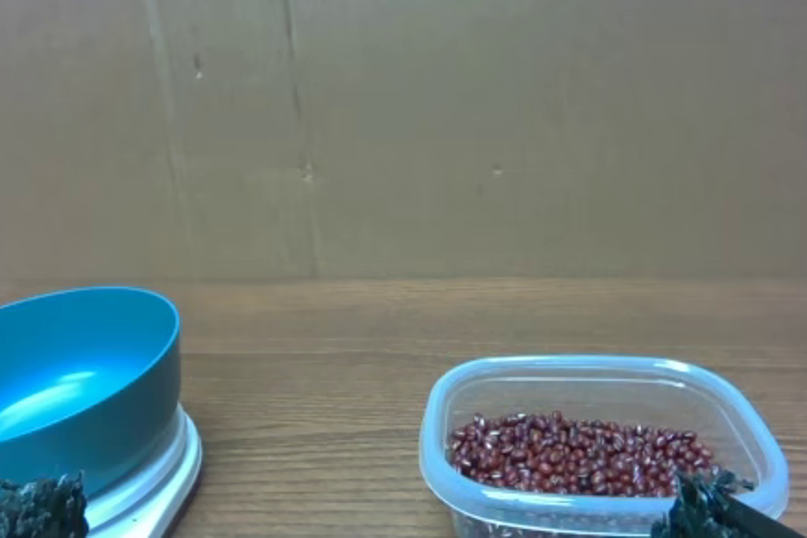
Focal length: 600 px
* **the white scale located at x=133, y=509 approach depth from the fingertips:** 17.5 cm
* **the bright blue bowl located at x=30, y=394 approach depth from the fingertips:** 25.8 cm
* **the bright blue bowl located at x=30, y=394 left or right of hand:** Left
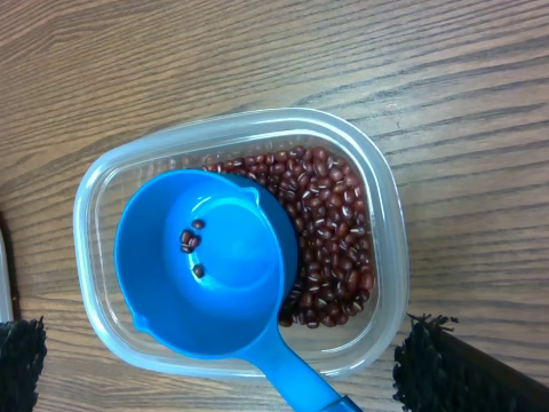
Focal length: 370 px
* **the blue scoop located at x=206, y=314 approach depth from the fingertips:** 8.3 cm
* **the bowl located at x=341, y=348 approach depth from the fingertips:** 4.5 cm
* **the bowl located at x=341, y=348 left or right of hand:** Right
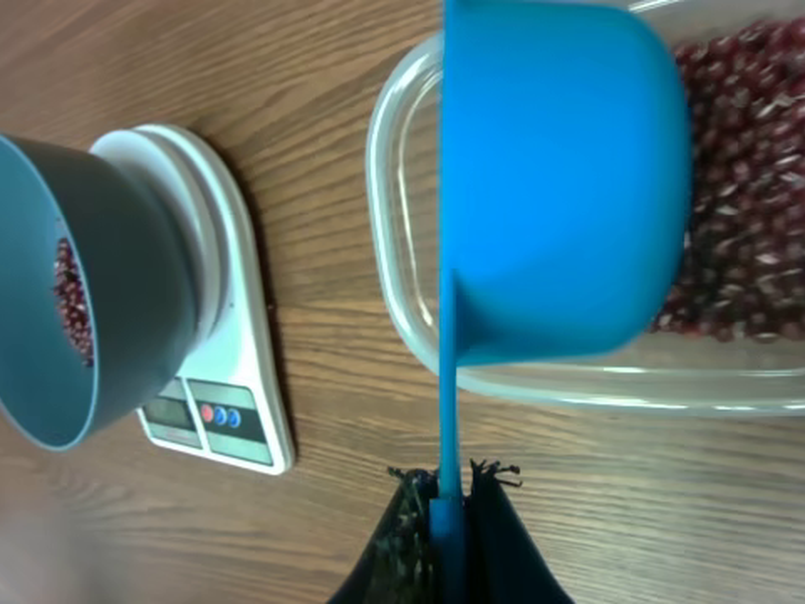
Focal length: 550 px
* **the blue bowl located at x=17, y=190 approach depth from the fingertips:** 24.0 cm
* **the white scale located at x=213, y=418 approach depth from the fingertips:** 21.9 cm
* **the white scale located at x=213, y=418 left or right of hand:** Left
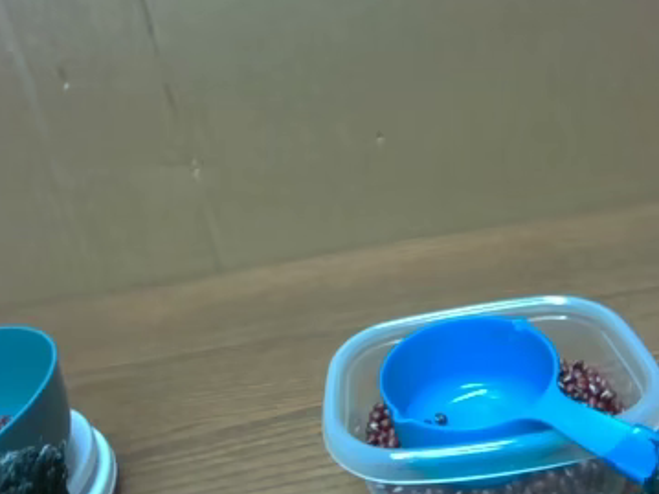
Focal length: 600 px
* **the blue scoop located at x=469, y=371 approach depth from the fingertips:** 20.9 cm
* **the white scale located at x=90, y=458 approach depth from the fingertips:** 19.8 cm
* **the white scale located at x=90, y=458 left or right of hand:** Left
